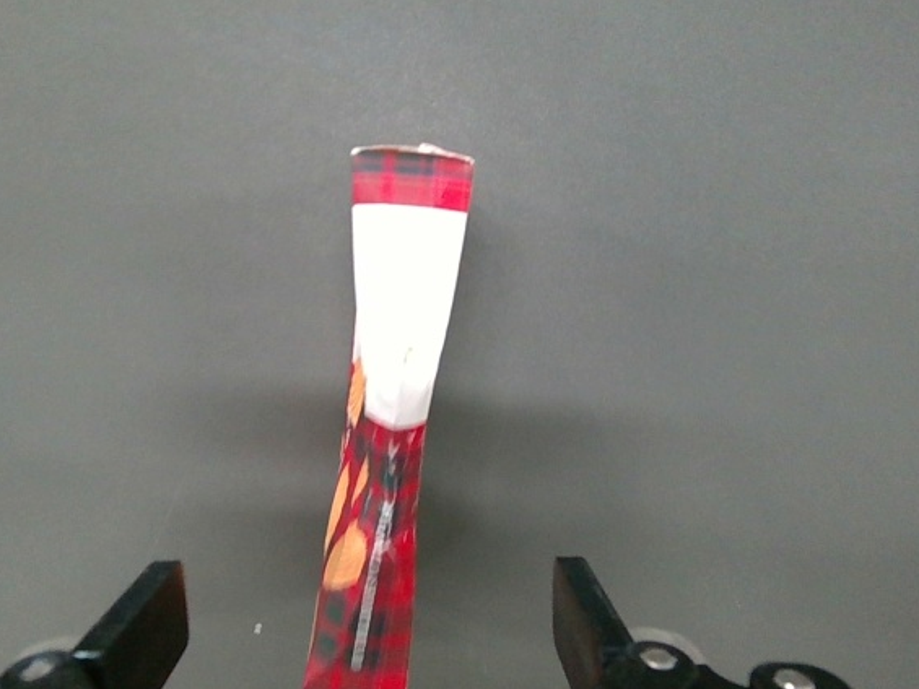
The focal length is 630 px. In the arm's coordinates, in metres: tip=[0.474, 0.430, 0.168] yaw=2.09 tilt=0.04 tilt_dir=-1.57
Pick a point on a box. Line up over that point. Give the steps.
Box: at (383, 501)
Spot straight below the gripper: (383, 481)
Offset right in the image ≈ 0.000 m
Offset up in the image ≈ -0.008 m
Image right, in the arm's axes = (cos(yaw), sin(yaw)) = (cos(2.09), sin(2.09)) = (-0.496, 0.868)
Image up, in the arm's axes = (-sin(yaw), cos(yaw)) = (-0.868, -0.496)
Move = offset right × image right + offset up × image up = 0.000 × (-0.496, 0.868) + (-0.008) × (-0.868, -0.496) = (0.007, 0.004) m
Goal = tip + move = (0.474, 0.430) + (0.007, 0.004) = (0.481, 0.434) m
Length of the move = √(0.007² + 0.004²) = 0.008 m
Lined up to begin with (within 0.02 m)? 0.008 < 0.02, so yes
